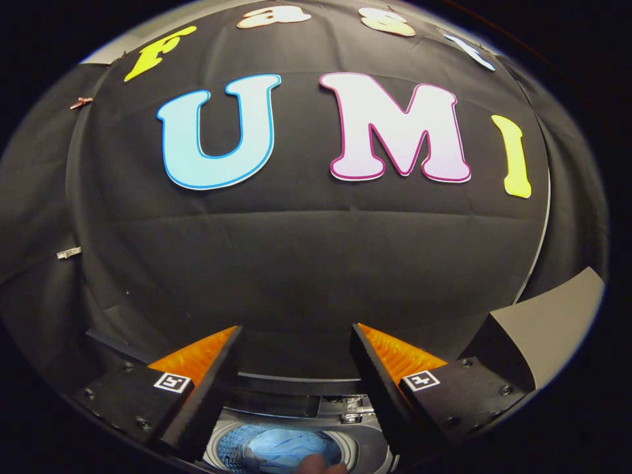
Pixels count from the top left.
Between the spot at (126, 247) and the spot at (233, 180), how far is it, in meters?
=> 0.416 meters
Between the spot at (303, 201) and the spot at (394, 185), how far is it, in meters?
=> 0.201 meters
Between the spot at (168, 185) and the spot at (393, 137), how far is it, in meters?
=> 0.526 meters
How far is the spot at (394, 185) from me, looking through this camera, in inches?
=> 17.2 inches
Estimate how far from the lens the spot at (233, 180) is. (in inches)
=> 16.4 inches
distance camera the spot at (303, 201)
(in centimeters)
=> 44.1 centimeters
